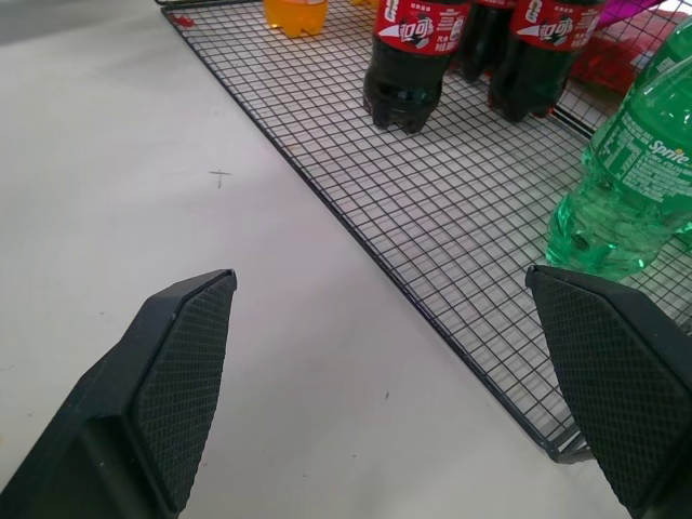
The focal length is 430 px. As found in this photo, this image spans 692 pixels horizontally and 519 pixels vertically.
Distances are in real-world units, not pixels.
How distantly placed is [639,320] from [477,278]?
0.185m

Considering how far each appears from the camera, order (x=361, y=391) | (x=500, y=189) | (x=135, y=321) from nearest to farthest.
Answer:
(x=135, y=321) → (x=361, y=391) → (x=500, y=189)

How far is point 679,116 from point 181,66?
0.340 m

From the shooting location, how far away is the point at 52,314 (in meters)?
0.195

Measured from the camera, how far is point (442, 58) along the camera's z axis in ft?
0.966

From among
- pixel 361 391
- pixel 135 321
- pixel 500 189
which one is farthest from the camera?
pixel 500 189

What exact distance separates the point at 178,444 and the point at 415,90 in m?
0.294

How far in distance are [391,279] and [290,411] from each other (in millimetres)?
93

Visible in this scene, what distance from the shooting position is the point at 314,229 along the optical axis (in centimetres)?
25.5

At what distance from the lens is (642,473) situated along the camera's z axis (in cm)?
6.4

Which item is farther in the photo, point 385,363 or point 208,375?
point 385,363

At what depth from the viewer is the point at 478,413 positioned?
19.7 cm

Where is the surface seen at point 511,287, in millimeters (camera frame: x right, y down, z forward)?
(101, 17, 251)

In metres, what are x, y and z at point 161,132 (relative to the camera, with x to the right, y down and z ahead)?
(-0.122, -0.086, 0.292)

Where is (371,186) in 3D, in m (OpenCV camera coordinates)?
(0.021, -0.049, 0.290)

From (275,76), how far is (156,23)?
135 millimetres

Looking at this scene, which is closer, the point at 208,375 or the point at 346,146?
the point at 208,375

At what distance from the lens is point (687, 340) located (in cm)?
6.4

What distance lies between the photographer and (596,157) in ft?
0.745

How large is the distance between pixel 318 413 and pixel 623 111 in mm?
211

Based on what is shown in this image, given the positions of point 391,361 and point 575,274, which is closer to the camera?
point 575,274

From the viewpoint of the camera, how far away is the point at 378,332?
0.710 feet

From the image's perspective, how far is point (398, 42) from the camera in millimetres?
284
